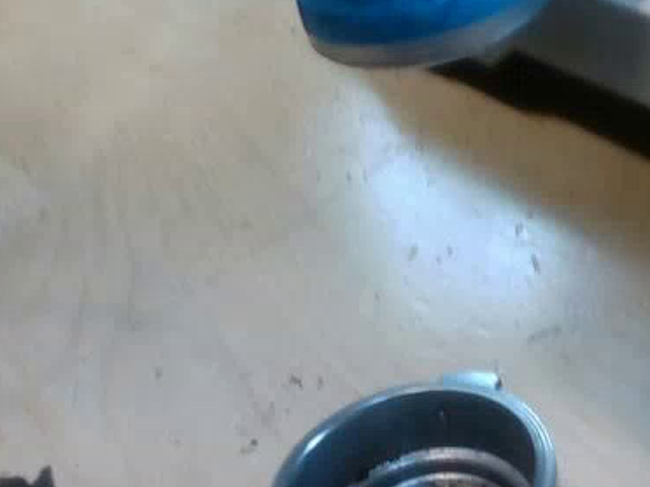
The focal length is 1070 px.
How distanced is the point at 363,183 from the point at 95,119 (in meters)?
0.12

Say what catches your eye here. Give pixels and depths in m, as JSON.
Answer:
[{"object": "wooden table", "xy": [34, 205], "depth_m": 0.380}]

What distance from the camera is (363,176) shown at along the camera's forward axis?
36.0 centimetres

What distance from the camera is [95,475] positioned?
282mm

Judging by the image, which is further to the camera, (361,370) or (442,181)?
(442,181)

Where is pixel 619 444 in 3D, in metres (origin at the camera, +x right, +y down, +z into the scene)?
(0.072, 0.049, 0.260)

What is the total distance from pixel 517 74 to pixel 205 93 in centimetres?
11.9

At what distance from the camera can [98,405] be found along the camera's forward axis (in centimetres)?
30.1

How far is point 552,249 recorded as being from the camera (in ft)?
1.04

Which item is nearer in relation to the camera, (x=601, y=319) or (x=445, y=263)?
(x=601, y=319)

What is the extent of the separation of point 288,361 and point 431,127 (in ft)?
0.38

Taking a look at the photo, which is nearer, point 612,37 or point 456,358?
point 456,358

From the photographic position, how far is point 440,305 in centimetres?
30.7

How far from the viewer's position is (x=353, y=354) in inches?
11.75

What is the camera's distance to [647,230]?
1.034 ft

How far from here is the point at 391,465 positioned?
9.50 inches

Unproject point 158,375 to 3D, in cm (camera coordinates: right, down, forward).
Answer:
(-4.8, 3.8, 30.5)

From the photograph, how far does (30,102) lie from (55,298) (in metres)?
0.12
